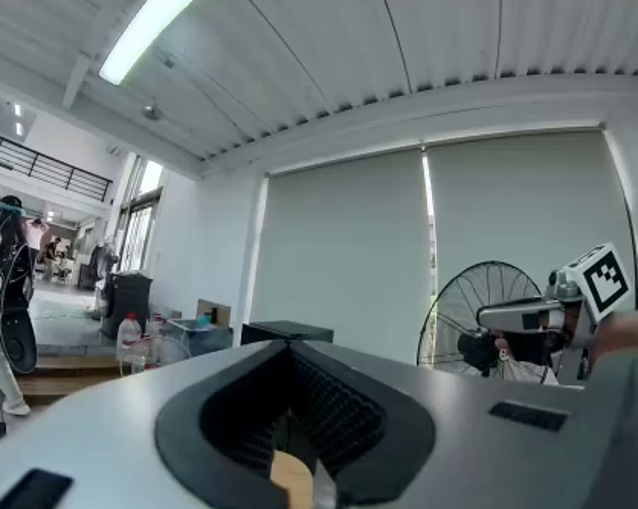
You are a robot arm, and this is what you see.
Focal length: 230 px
depth reading for point (x=315, y=240)	2.20 m
deeper of point (x=425, y=58) and point (x=215, y=218)	Point (x=215, y=218)
spatial distance point (x=425, y=58) to point (x=113, y=349)	4.11 m
point (x=113, y=349) camera distance	1.98 m
